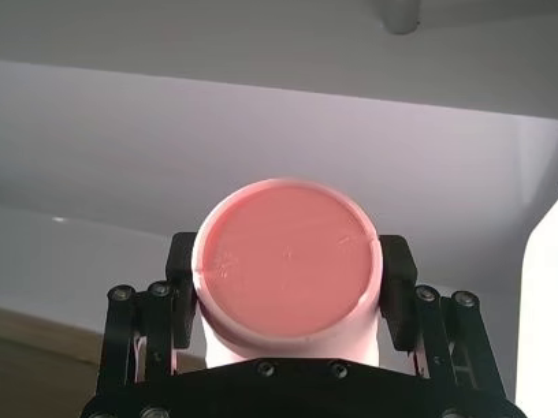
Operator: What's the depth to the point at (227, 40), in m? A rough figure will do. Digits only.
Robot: 0.75
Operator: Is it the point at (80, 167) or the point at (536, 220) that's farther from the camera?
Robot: point at (80, 167)
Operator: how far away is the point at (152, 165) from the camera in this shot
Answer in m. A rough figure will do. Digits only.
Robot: 0.92
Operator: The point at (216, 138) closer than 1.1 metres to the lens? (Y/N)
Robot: Y
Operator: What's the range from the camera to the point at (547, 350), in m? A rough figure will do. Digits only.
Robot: 0.65
